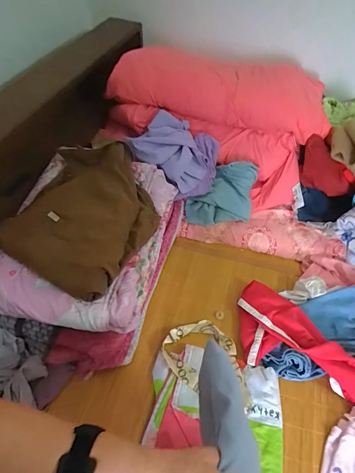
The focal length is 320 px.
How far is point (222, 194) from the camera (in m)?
0.970
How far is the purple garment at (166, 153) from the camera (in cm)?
104.9
